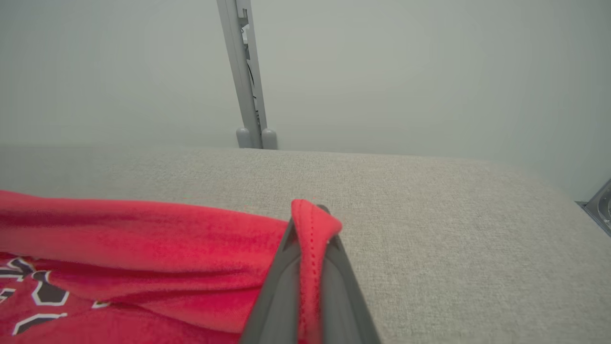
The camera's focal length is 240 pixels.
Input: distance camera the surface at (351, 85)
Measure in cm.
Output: 52.8 centimeters
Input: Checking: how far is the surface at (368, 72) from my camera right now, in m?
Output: 0.508 meters
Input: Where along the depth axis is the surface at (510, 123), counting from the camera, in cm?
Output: 52.9 centimeters
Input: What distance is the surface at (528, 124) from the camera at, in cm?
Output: 52.2 centimeters
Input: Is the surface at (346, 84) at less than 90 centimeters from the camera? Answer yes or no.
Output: Yes
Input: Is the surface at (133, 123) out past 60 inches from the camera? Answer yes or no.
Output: No
